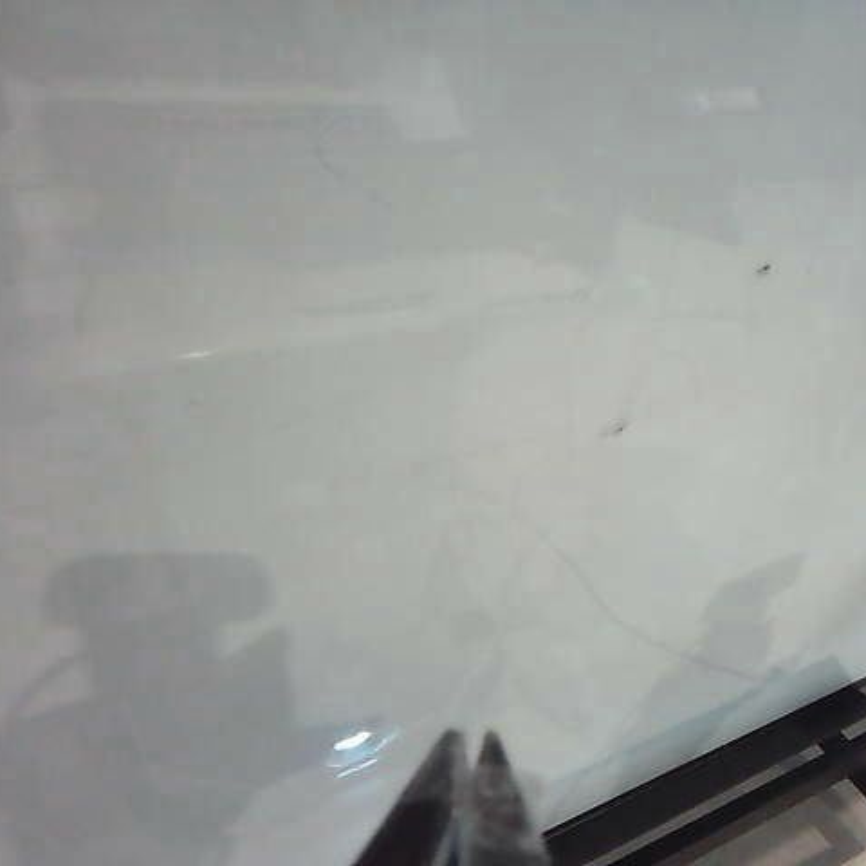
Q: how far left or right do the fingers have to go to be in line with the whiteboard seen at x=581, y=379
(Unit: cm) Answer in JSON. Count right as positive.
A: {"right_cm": 2}
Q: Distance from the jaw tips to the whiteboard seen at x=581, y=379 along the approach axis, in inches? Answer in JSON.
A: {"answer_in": 11}
